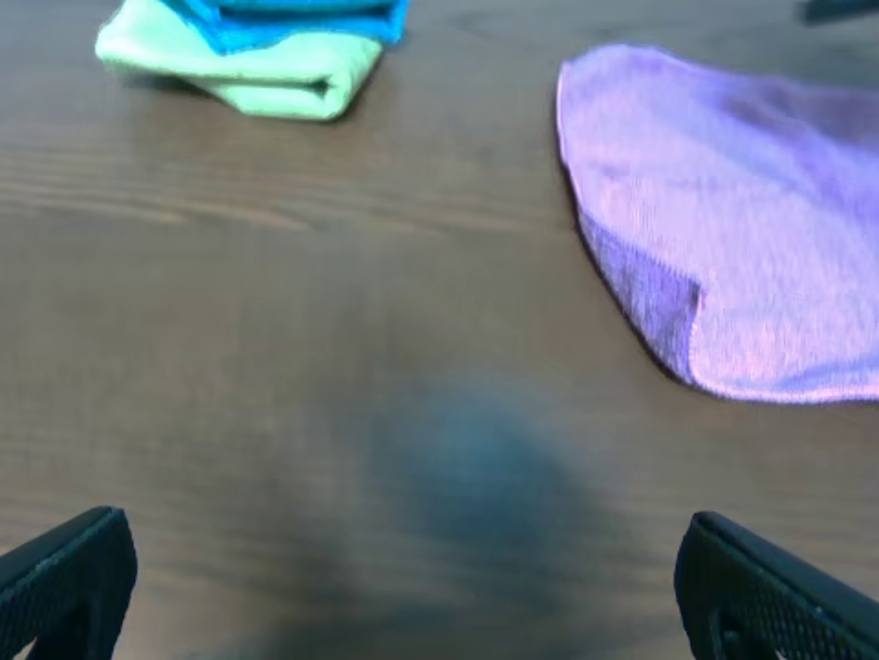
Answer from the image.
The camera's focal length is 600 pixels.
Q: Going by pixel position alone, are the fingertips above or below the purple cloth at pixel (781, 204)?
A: Below
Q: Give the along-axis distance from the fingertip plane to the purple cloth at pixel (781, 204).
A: Approximately 277 mm
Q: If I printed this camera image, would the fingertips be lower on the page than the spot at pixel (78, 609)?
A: No
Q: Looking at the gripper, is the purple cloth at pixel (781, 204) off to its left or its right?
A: Right
